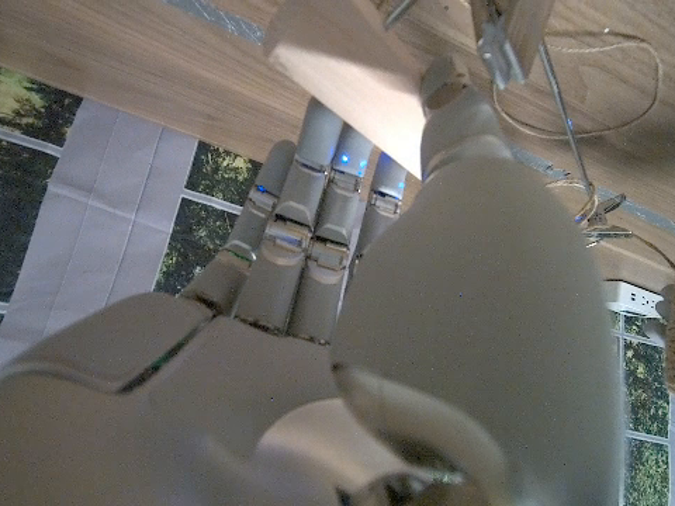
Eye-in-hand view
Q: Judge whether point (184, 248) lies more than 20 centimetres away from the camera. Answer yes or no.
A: yes
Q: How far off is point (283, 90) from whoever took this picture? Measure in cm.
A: Point (283, 90) sits about 32.4 centimetres away.
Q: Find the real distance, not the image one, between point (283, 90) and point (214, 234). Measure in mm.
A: They're about 245 millimetres apart.
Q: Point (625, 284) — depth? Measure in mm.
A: Depth: 626 millimetres.
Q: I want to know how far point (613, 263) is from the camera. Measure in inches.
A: The depth is 21.7 inches.
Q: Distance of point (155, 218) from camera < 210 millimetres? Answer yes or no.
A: no
